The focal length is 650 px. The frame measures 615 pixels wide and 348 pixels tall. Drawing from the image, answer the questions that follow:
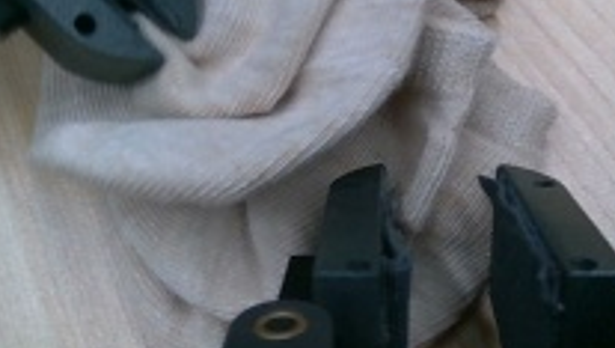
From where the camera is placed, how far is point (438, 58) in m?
0.090

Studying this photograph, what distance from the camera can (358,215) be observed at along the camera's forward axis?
7.9 centimetres

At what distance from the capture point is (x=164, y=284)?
4.37 inches

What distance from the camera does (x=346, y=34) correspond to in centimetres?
8.7

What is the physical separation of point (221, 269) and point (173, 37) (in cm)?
3.7

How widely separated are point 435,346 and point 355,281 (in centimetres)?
4.0

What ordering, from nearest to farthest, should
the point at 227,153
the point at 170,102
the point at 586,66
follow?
1. the point at 227,153
2. the point at 170,102
3. the point at 586,66

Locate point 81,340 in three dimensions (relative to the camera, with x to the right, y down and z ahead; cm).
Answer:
(-3.8, 2.8, 11.6)

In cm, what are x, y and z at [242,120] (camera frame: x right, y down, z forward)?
(-0.8, -0.7, 8.6)

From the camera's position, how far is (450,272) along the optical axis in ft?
0.307

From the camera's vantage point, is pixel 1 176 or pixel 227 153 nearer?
pixel 227 153

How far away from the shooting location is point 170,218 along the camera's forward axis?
10.0cm

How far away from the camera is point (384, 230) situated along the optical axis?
0.079m

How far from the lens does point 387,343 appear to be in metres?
0.073

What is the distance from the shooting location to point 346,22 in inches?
3.43

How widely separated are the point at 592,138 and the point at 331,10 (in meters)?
0.060

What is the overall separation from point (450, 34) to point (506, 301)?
0.038 meters

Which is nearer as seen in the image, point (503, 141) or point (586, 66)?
point (503, 141)

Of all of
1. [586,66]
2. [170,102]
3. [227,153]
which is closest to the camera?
[227,153]

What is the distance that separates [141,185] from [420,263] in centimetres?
4.0

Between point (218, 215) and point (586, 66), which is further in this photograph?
point (586, 66)

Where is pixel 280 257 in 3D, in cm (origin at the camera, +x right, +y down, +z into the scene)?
(-0.4, 1.2, 9.6)

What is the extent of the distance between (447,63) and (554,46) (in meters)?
0.049
